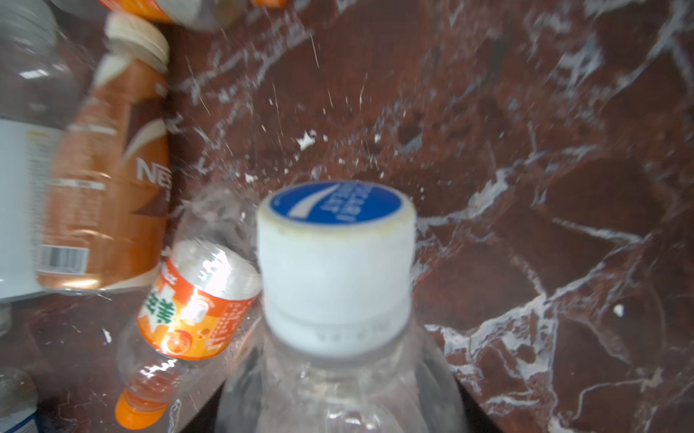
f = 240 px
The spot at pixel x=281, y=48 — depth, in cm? 17.7cm.
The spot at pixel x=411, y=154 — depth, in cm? 17.3cm.
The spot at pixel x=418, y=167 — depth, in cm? 17.3cm.
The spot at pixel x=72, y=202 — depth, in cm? 13.5cm.
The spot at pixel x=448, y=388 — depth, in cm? 6.9cm.
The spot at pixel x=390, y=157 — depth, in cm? 17.4cm.
